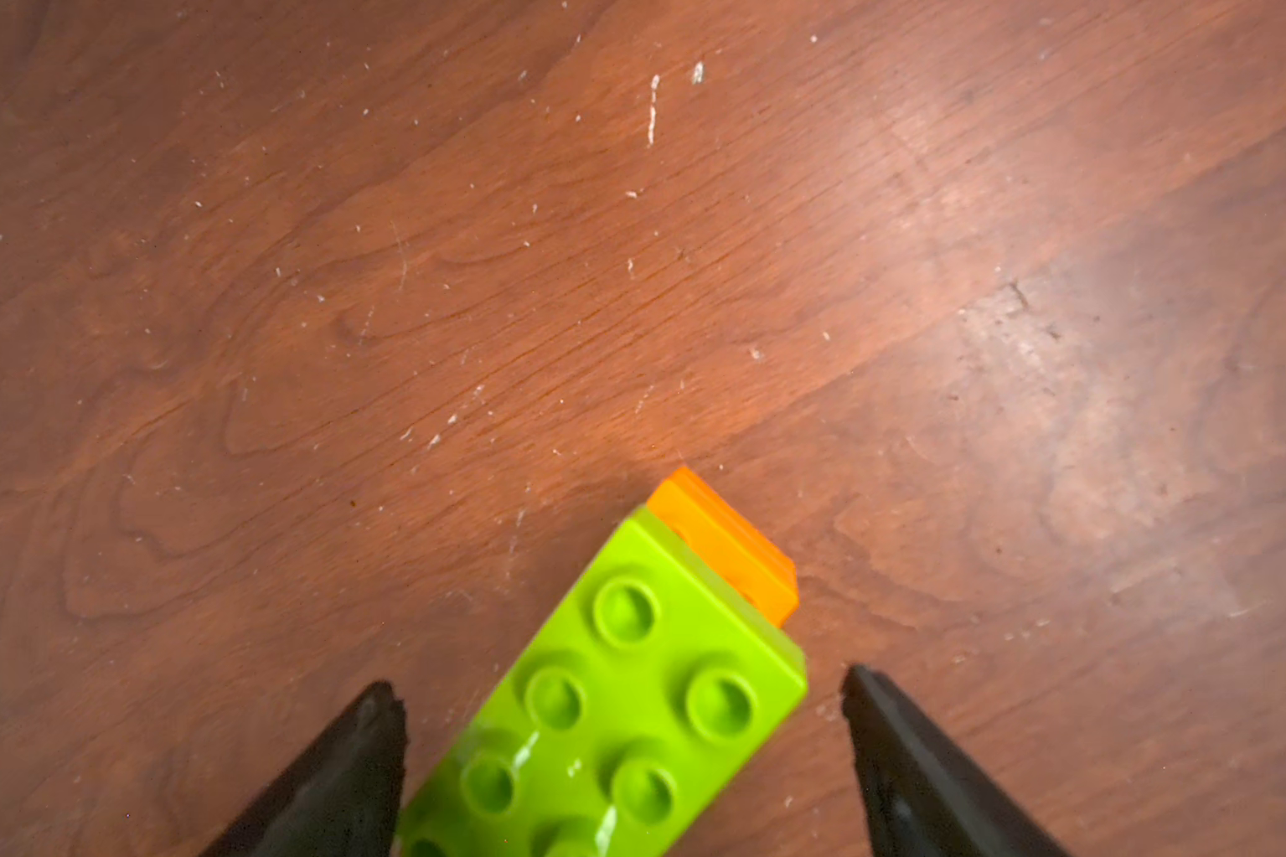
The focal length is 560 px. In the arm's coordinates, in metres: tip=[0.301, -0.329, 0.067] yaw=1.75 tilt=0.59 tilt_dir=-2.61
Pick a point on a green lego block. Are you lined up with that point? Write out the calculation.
Green lego block: at (626, 712)
Spot straight below the gripper: (634, 694)
Gap right in the picture ≈ 0.002 m
Gap up in the picture ≈ 0.005 m, ignoring height (the point only appears below the landing spot because of the viewpoint)
Picture right, in the arm's axes = (cos(yaw), sin(yaw)) = (cos(1.75), sin(1.75)) = (-0.178, 0.984)
Picture up, in the arm's axes = (-sin(yaw), cos(yaw)) = (-0.984, -0.178)
Move = gap right * picture right + gap up * picture up = 0.002 * (-0.178, 0.984) + 0.005 * (-0.984, -0.178) = (-0.005, 0.001) m
New position = tip + move = (0.301, -0.329) + (-0.005, 0.001) = (0.296, -0.328) m
Distance to move = sqrt((-0.005)^2 + 0.001^2) = 0.005 m
Lined up (within 0.02 m)? 0.005 < 0.02, so yes
